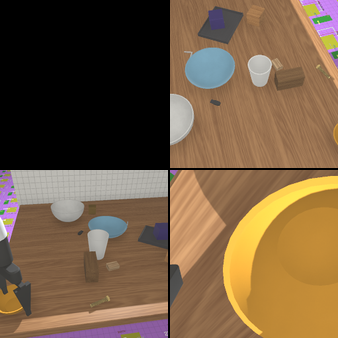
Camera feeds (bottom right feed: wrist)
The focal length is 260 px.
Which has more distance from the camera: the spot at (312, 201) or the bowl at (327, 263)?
The bowl at (327, 263) is the farther one.
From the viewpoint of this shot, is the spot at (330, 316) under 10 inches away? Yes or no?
Yes.
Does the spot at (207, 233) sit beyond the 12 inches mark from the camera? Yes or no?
No.
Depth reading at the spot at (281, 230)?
The spot at (281, 230) sits about 5.5 inches away.
